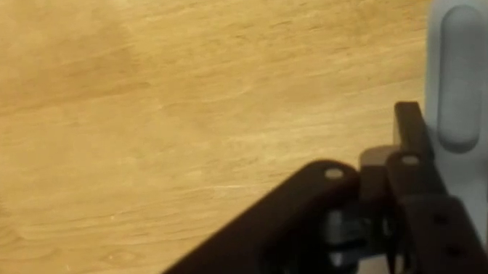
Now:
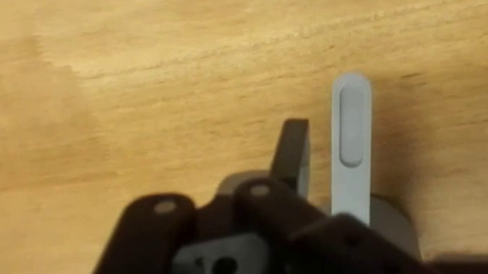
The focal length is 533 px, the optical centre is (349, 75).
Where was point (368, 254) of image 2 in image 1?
on the gripper
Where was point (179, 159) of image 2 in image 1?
[208, 66]
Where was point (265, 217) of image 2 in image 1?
on the gripper
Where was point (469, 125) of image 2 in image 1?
out of view
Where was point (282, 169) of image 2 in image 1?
on the gripper
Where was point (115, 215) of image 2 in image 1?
[149, 126]
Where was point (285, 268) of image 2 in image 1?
on the gripper
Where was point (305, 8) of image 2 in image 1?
out of view
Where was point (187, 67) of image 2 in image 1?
out of view
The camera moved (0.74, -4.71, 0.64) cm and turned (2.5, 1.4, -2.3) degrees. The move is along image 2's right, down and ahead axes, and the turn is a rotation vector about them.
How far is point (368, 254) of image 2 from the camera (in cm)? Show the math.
Same point in image 1: it moves with the camera, so can't triangulate
Depth ~ 8.8 cm
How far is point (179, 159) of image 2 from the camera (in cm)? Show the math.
Same point in image 1: (208, 66)
Lens distortion: small
With the camera's turn undone = (208, 66) rotated by (-2.5, -1.4, 2.3) degrees = (194, 83)
Disparity in y = 83 - 159 = -76 px
Pixels from centre = 83 - 75 = 8 px
Depth = (focal length * move down - pixels from centre * move ahead) / disparity = (533 * (-4.71) - 8 * 0.64) / (-76) = (-2510.43 - 5.12) / (-76) = -2515.55 / (-76) = 33.1 cm
